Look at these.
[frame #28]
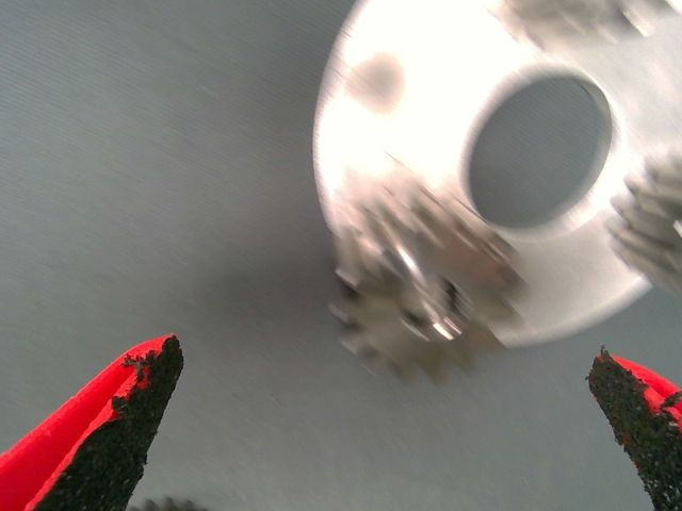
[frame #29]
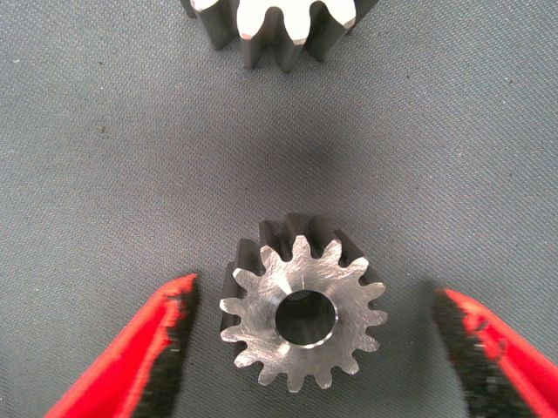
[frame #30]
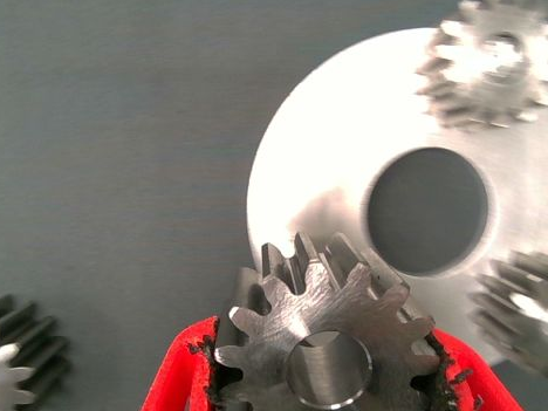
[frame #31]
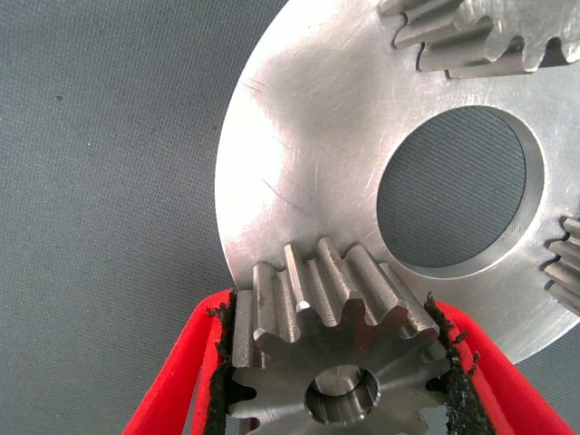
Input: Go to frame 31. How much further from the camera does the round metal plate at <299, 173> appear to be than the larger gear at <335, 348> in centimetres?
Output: 2
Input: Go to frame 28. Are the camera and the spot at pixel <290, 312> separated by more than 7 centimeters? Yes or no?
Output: Yes.
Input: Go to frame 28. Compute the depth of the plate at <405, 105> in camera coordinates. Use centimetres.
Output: 12
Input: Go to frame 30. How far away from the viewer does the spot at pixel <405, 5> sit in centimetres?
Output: 18
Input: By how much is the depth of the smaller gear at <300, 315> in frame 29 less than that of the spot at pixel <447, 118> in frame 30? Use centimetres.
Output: 8
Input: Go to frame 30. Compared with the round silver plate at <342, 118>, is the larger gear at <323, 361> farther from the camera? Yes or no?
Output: No.
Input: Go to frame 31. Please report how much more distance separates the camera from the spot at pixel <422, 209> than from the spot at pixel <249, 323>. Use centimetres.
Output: 3
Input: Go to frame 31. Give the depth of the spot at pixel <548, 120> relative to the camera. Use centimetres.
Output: 10
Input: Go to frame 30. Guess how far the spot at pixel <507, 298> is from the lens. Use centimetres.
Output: 17
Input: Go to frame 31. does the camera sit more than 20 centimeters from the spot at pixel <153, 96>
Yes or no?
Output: No.
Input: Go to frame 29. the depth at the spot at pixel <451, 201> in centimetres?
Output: 11
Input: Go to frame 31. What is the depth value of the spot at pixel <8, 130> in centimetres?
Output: 9
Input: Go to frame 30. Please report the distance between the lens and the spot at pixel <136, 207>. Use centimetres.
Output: 19
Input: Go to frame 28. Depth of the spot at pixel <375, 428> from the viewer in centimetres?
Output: 18
